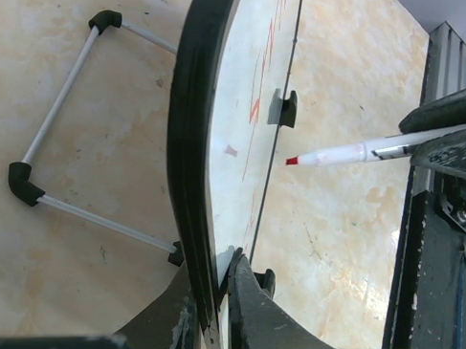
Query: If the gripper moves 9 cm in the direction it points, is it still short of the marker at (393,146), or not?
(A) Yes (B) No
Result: B
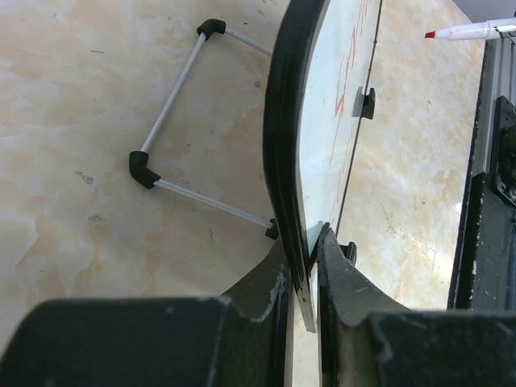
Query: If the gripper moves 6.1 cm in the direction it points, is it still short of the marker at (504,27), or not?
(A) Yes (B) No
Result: A
